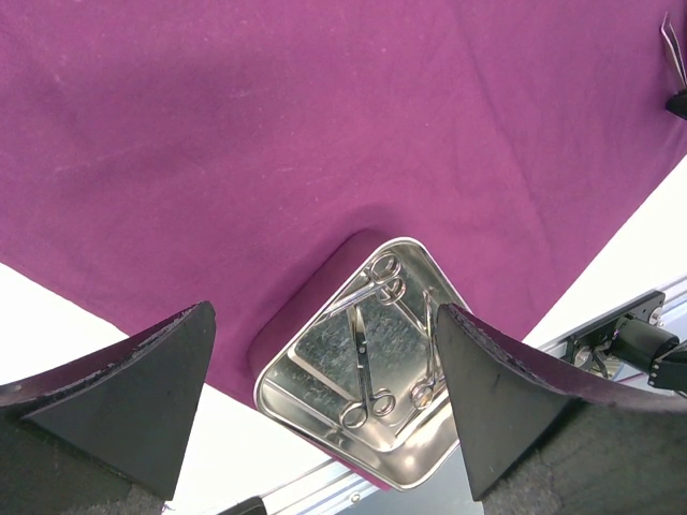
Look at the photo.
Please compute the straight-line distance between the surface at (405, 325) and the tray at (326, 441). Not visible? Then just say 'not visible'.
The straight-line distance between the surface at (405, 325) and the tray at (326, 441) is 0.117 m.

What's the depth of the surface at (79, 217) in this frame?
Measured from the camera, the surface at (79, 217) is 0.223 m away.

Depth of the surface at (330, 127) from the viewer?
The surface at (330, 127) sits 0.276 m from the camera.

